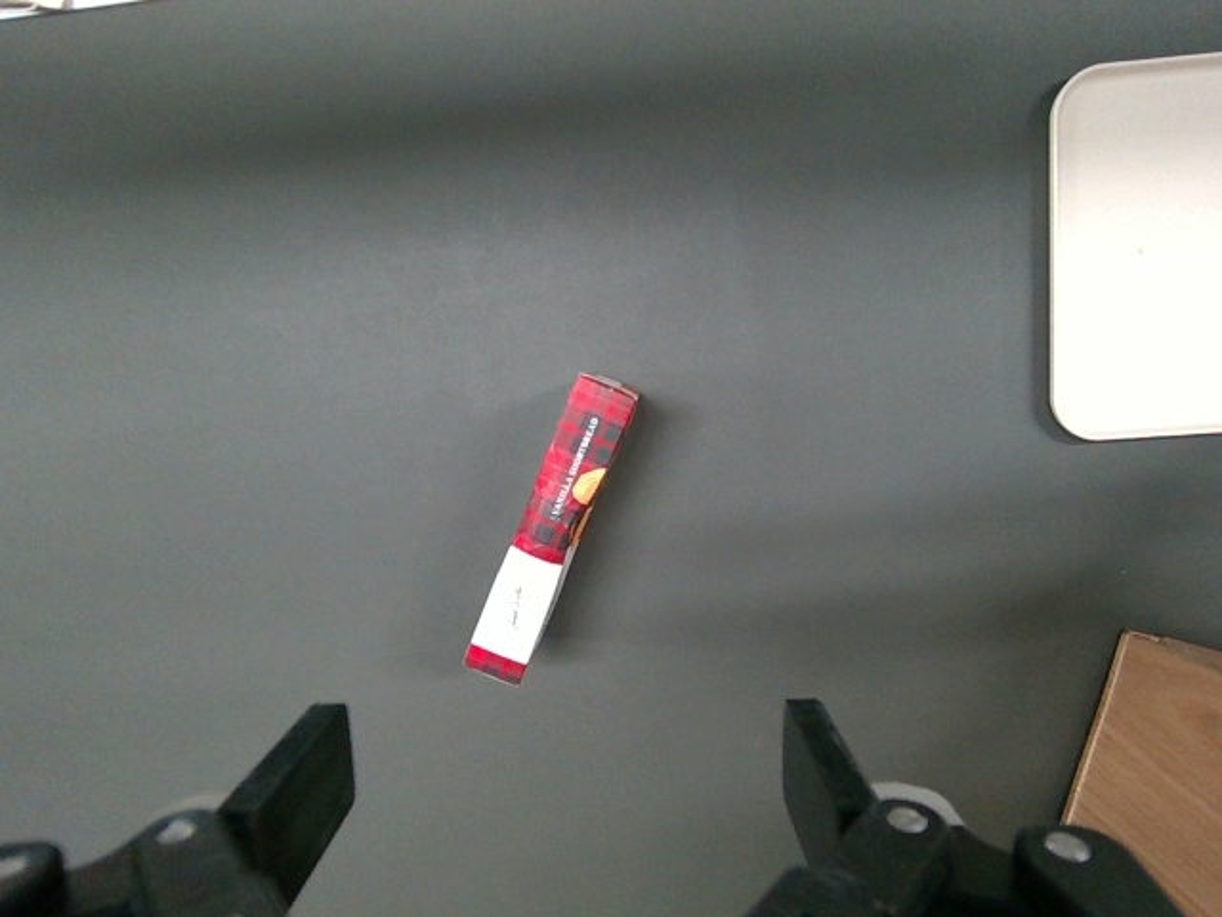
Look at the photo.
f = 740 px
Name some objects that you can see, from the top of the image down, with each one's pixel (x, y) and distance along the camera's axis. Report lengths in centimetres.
- white tray: [1137, 146], 52.4 cm
- red plaid box: [598, 411], 47.6 cm
- brown wooden box: [1148, 776], 51.3 cm

